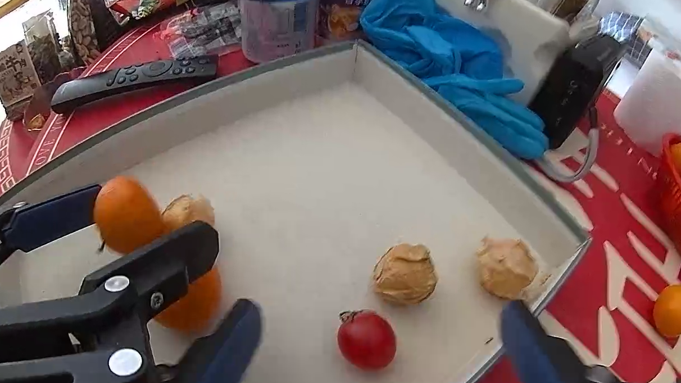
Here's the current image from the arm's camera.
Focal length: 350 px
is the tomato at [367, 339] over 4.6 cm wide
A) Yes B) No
B
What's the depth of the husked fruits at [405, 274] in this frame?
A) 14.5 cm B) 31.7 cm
A
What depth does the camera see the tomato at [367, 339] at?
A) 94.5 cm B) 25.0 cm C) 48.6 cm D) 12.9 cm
D
